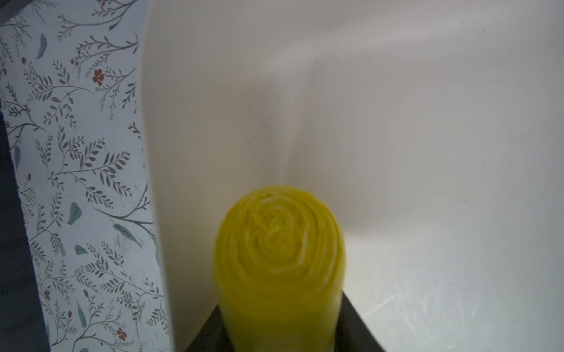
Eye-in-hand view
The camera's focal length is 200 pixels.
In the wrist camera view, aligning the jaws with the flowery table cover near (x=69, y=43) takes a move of 0.20 metres to the left and 0.11 metres up.
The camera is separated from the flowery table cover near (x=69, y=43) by 0.19 metres.
